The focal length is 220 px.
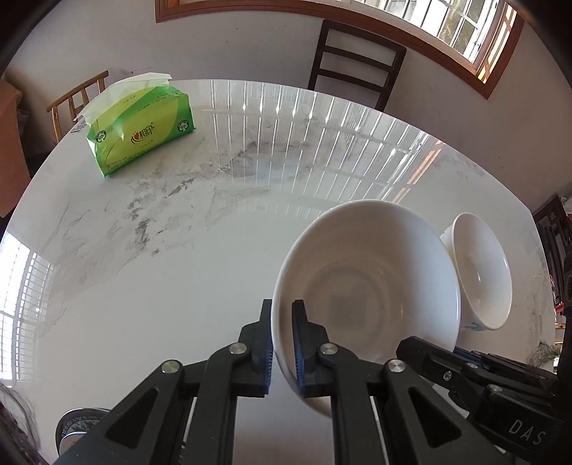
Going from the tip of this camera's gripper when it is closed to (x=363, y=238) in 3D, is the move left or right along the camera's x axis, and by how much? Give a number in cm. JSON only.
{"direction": "right", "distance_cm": 5.2}

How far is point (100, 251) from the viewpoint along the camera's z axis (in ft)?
0.519

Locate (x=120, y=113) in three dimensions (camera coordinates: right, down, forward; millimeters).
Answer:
(-184, -151, 162)

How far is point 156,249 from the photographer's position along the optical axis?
16.8 centimetres

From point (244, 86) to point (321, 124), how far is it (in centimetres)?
16.9

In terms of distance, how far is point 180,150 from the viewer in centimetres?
22.2

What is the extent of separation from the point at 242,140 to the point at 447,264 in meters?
0.244

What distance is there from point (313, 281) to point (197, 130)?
239 millimetres

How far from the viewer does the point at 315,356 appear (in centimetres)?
7.5

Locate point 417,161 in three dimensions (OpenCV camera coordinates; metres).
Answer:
(0.210, -0.133, 0.276)

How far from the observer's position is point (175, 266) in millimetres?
164

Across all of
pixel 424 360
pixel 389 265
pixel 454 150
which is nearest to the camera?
pixel 424 360

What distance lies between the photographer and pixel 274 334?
0.289 ft

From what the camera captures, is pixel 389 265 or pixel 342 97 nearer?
pixel 389 265

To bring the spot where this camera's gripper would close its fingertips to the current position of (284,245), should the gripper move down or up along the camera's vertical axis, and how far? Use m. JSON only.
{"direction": "up", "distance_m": 0.036}

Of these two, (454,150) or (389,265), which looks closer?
(389,265)

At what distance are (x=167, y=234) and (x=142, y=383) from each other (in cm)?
14.6

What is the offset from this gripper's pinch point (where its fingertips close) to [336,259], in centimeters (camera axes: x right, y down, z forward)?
(3.6, -2.7, 1.1)

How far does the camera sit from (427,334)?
11.4 centimetres

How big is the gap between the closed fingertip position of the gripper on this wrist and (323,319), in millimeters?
36

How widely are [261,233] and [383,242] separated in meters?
0.101

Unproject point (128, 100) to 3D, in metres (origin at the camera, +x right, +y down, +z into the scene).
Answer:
(-0.177, -0.169, 0.162)

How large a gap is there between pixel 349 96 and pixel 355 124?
2.120ft

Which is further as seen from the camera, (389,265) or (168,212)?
(168,212)

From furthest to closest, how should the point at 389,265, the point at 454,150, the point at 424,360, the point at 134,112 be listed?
1. the point at 454,150
2. the point at 134,112
3. the point at 389,265
4. the point at 424,360

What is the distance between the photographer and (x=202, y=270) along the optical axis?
16.6cm

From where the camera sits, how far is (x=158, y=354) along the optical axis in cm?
13.2
